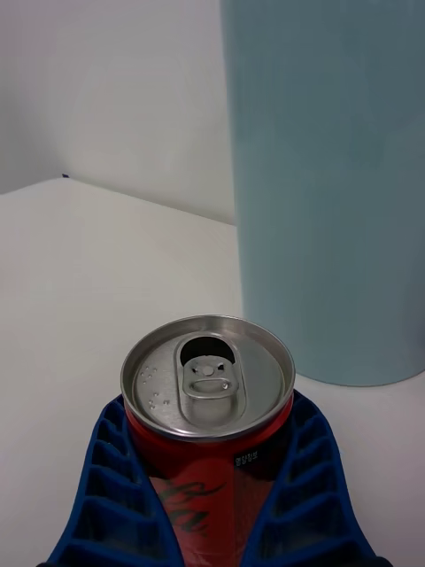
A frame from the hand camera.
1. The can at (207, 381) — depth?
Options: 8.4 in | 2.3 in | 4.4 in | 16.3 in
4.4 in
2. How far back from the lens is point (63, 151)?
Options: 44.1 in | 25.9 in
25.9 in
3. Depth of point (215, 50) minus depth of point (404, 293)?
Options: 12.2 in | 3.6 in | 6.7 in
6.7 in
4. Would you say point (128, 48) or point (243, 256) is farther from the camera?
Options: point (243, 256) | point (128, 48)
point (128, 48)
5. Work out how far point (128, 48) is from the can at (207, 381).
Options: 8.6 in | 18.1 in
18.1 in
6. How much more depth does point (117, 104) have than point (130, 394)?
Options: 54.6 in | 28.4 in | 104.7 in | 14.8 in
14.8 in
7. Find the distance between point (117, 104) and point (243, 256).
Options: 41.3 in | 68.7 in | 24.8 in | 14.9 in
14.9 in
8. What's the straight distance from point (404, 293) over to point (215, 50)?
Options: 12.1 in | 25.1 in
12.1 in
